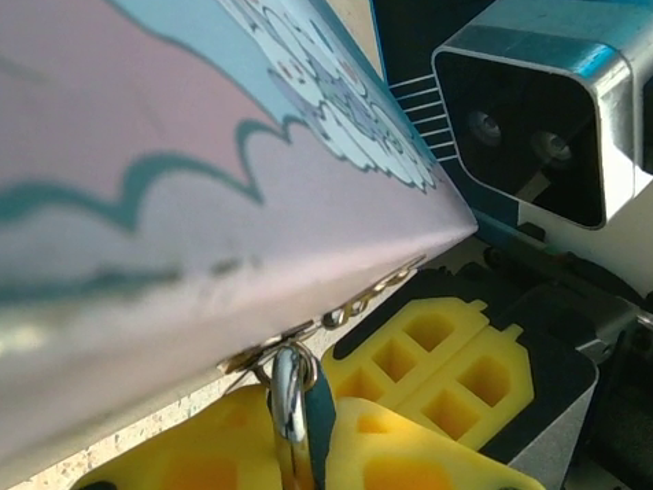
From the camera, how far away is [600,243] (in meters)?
0.14

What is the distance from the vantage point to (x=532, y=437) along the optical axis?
0.358ft

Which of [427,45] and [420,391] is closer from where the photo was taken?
[420,391]

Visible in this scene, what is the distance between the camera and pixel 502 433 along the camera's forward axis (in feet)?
0.36

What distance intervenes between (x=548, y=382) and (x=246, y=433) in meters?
0.07

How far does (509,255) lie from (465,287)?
18mm

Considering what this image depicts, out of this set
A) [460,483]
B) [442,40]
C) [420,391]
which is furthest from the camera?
[442,40]

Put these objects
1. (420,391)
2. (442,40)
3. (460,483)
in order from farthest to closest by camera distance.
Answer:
(442,40) → (420,391) → (460,483)

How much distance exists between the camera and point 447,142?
2.297 ft

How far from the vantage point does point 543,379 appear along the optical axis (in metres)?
0.12

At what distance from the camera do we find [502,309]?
0.13 meters

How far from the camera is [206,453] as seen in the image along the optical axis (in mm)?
71

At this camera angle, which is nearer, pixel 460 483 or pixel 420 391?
pixel 460 483

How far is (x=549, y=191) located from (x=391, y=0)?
67.2 cm

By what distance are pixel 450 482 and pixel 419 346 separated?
0.07 metres

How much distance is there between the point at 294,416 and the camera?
0.07 metres

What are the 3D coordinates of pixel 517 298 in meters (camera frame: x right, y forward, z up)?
(0.048, 0.137, -0.013)

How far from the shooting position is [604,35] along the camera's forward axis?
0.325ft

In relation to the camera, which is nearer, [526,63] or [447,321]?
[526,63]

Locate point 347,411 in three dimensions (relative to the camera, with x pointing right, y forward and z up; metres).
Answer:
(0.003, 0.084, -0.026)

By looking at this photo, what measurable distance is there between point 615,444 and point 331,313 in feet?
0.31

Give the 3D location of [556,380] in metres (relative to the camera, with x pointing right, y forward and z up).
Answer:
(0.048, 0.115, -0.029)
